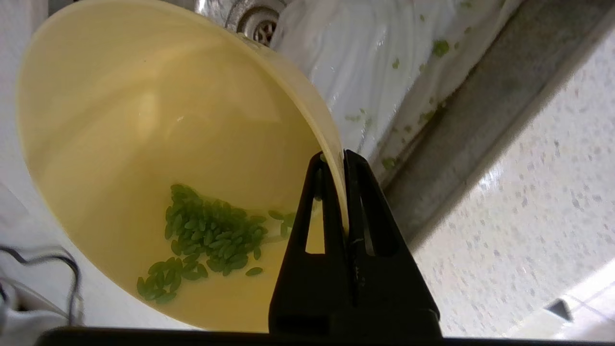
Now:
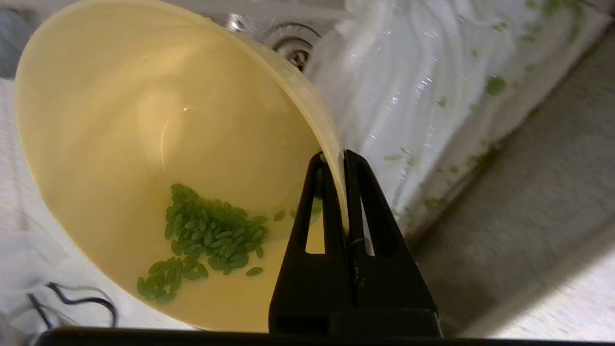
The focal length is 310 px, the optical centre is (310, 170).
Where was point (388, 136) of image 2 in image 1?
[348, 97]
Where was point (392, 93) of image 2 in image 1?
[351, 57]
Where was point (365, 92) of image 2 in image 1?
[327, 55]
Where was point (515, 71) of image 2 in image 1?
[456, 34]
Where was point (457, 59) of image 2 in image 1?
[407, 24]
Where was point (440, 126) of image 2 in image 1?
[394, 87]
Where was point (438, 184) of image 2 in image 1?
[394, 143]
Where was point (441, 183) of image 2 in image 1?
[397, 142]
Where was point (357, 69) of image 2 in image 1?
[319, 34]
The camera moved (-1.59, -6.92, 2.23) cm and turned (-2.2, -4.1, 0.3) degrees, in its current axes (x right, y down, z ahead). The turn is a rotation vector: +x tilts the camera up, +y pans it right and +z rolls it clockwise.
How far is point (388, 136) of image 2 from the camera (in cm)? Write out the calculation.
In image 1: (348, 97)
Lens distortion: small
Without the rotation = (348, 97) rotated by (2.2, 4.1, -0.3) degrees = (371, 83)
Parallax in y = 83 - 136 = -53 px
Pixels from centre = 83 - 170 = -87 px
Depth = (focal length × move down - pixels from centre × move ahead) / parallax = (310 × (-6.92) - (-87) × 2.23) / (-53) = (-2145.2 - (-194.01)) / (-53) = -1951.19 / (-53) = 36.8 cm
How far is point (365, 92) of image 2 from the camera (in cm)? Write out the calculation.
In image 1: (327, 55)
Lens distortion: small
Without the rotation = (327, 55) rotated by (2.2, 4.1, -0.3) degrees = (349, 40)
Parallax in y = 40 - 92 = -52 px
Pixels from centre = 40 - 170 = -130 px
Depth = (focal length × move down - pixels from centre × move ahead) / parallax = (310 × (-6.92) - (-130) × 2.23) / (-52) = (-2145.2 - (-289.9)) / (-52) = -1855.3 / (-52) = 35.7 cm
